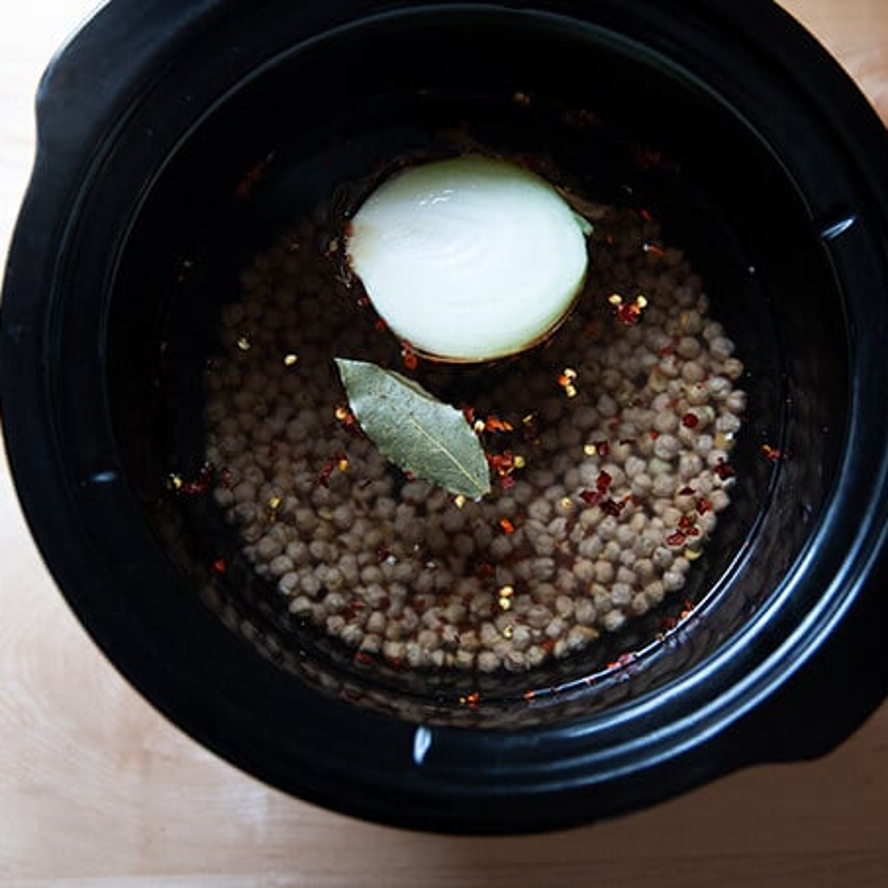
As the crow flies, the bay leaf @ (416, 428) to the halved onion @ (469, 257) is 6.0 cm.
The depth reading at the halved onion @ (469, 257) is 62.8 cm.
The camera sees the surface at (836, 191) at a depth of 55.6 cm.
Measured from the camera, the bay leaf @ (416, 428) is 61.4 cm away.
